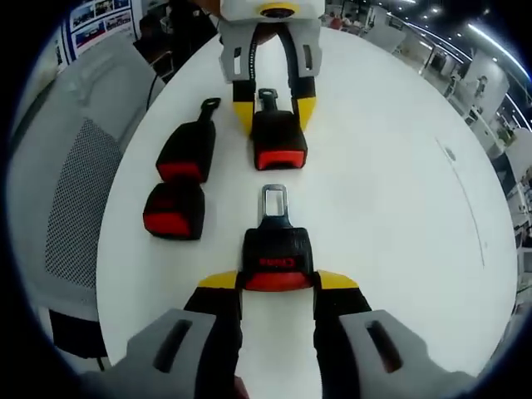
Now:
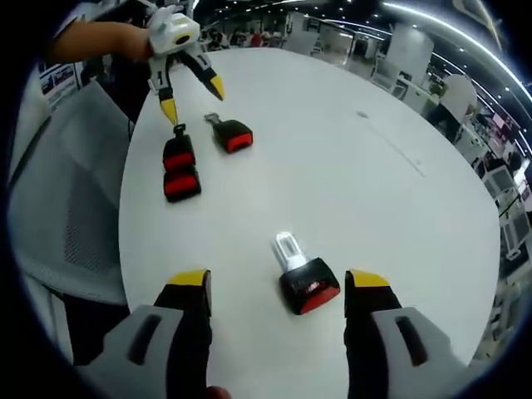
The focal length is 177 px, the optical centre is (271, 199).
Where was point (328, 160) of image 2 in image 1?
[407, 227]
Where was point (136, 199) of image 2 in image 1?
[124, 207]
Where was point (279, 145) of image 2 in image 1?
[348, 178]
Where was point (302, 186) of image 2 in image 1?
[358, 273]
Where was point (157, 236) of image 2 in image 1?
[134, 277]
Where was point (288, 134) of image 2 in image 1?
[364, 160]
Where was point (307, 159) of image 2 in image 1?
[380, 219]
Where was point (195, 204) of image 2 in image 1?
[188, 253]
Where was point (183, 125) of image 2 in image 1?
[217, 101]
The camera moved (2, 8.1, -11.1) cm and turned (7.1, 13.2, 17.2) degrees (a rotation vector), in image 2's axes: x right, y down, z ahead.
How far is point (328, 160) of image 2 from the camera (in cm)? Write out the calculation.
Match in image 1: (407, 227)
Lens distortion: too large to triangulate
Depth by eye ≈ 29.6 cm
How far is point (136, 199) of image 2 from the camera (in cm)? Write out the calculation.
Match in image 1: (124, 207)
Lens distortion: too large to triangulate
Depth by eye ≈ 21.7 cm
